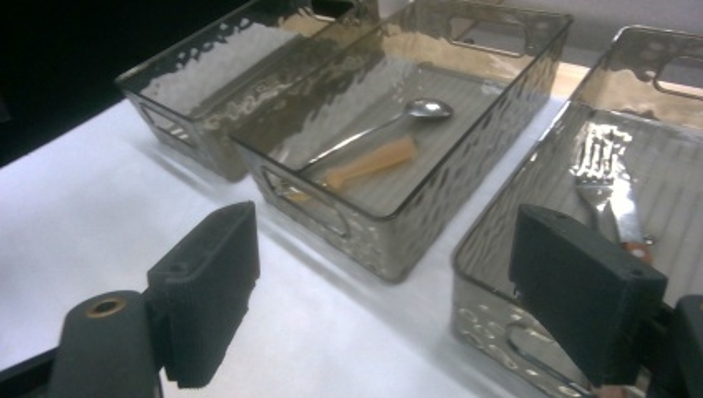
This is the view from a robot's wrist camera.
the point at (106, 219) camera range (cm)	34.1
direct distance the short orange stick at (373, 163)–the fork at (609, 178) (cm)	18.4
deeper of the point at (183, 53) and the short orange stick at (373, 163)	point at (183, 53)
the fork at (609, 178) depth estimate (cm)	27.7
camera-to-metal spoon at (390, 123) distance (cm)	36.2
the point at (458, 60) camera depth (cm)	39.8
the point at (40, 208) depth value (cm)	36.8
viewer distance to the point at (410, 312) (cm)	23.5
